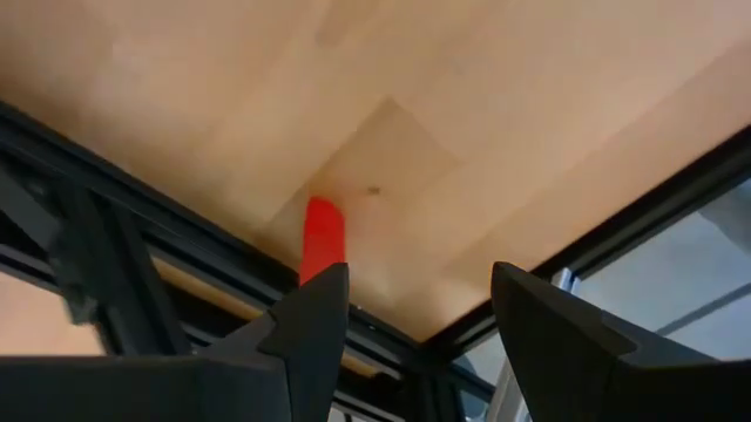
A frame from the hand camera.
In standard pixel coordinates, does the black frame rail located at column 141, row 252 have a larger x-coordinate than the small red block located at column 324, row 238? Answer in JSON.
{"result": "no"}
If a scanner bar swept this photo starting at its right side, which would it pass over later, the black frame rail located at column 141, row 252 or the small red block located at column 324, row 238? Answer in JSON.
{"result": "the black frame rail"}
